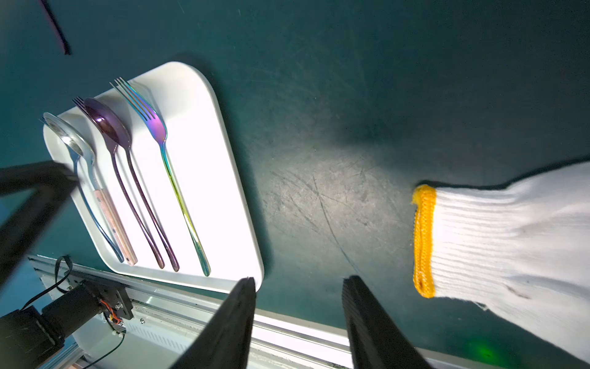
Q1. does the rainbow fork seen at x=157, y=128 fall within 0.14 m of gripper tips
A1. No.

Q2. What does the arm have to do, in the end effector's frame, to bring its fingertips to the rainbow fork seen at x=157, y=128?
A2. Go 5.6 in left, 1.5 in up and 5.7 in forward.

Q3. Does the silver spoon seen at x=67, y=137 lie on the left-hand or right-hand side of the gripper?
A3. Hmm, left.

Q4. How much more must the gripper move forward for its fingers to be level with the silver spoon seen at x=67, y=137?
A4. 7.2 in more.

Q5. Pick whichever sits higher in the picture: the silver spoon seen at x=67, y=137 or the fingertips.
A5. In the picture, the silver spoon seen at x=67, y=137 appears higher than the fingertips.

